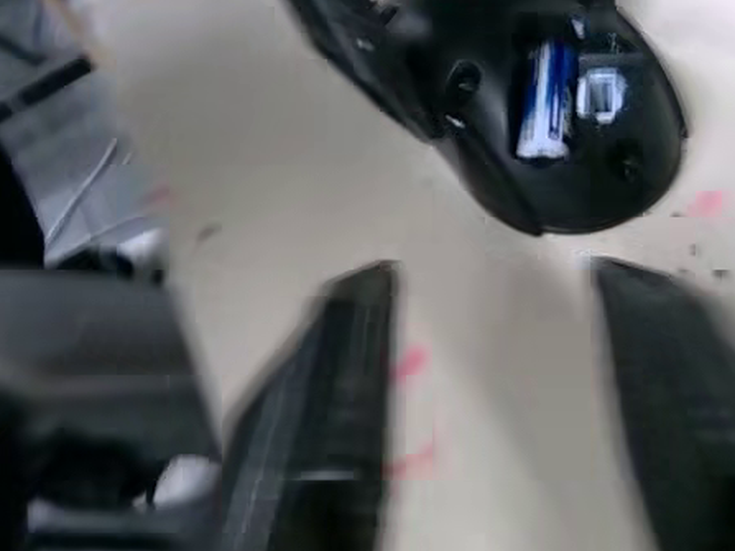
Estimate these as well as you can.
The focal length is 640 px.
The width across the blue-and-silver battery at <554, 61> works out to 0.5 inches.
